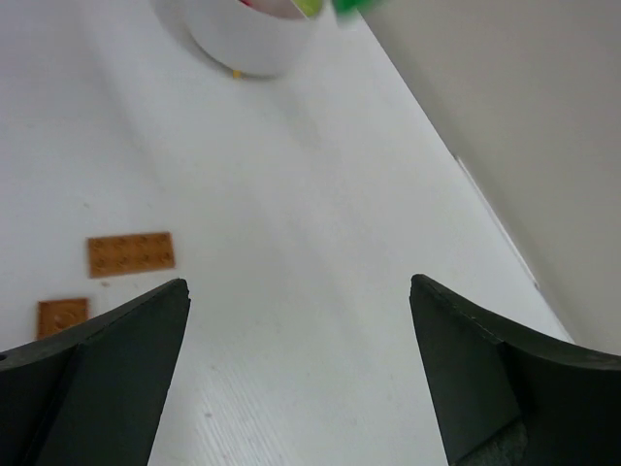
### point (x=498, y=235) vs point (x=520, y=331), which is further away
Point (x=498, y=235)

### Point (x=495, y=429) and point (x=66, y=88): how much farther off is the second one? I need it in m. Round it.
About 0.27 m

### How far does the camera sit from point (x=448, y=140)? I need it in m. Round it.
About 0.60 m

